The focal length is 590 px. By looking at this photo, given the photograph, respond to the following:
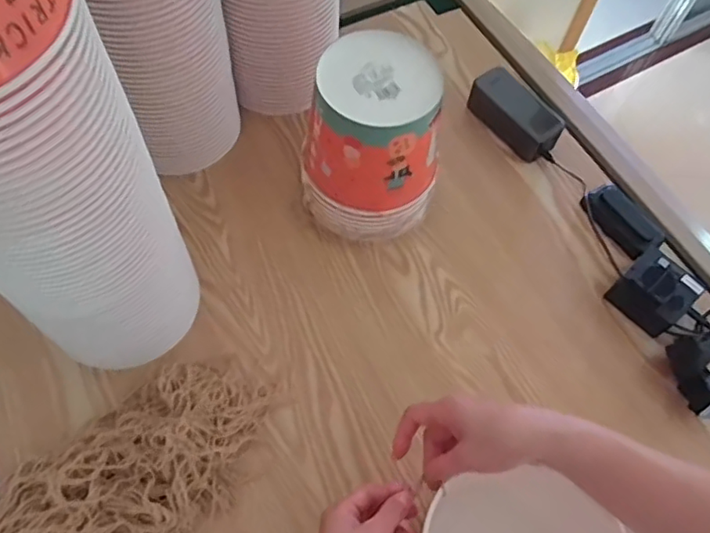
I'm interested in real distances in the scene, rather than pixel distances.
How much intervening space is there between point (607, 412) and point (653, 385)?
2.89 inches

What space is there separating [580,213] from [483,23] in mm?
368

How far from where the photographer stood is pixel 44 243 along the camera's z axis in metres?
0.42

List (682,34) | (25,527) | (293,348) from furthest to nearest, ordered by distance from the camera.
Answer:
(682,34)
(293,348)
(25,527)

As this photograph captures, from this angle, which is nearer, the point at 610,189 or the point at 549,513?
the point at 549,513

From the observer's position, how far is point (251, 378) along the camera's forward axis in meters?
0.64

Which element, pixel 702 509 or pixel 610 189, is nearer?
pixel 702 509

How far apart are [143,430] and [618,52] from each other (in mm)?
2029

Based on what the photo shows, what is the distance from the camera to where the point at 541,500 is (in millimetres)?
579

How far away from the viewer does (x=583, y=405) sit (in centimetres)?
64.0

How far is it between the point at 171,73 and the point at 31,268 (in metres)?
0.28

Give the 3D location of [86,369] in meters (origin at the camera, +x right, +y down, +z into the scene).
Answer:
(-0.291, 0.112, 0.638)

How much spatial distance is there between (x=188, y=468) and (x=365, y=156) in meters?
0.35

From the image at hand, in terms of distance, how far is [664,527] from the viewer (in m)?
0.40

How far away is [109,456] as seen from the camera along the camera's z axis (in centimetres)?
55.0

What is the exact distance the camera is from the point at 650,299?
65.4cm

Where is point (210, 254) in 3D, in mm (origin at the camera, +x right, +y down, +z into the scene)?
(-173, -14, 702)

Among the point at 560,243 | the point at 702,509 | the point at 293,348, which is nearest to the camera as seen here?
the point at 702,509

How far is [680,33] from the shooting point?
2050 mm

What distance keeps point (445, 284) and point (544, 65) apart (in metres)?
0.40

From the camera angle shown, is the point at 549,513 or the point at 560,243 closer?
the point at 549,513

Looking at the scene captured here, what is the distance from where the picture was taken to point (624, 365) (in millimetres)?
670

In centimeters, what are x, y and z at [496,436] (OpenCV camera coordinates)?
(10.5, 12.6, 43.4)
